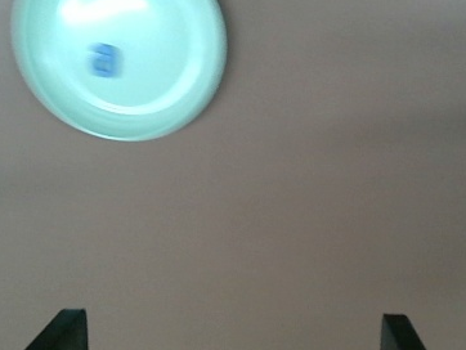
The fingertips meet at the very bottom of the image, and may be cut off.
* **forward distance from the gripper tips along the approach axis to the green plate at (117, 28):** 35 centimetres
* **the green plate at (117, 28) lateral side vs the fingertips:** left
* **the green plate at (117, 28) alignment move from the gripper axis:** 14 centimetres to the left, 15 centimetres up
